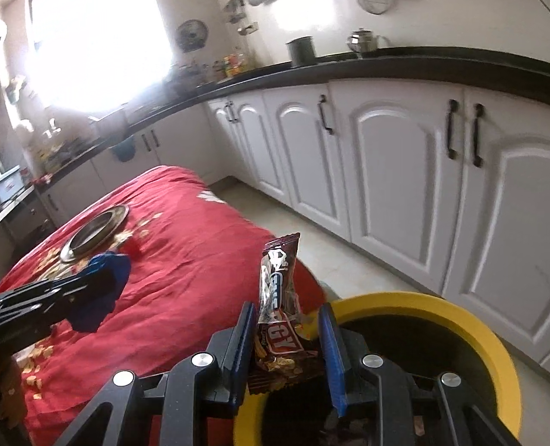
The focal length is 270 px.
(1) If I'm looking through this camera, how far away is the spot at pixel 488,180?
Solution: ~39.7 cm.
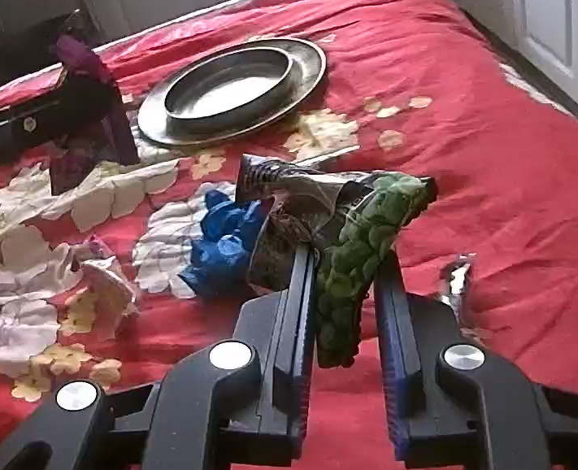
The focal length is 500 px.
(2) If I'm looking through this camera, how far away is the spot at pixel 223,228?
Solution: ~32.4 cm.
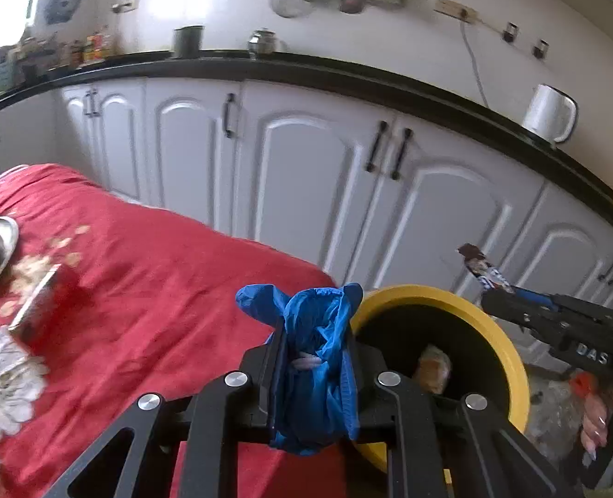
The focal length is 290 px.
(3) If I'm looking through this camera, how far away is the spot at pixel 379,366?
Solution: ~8.8 cm.
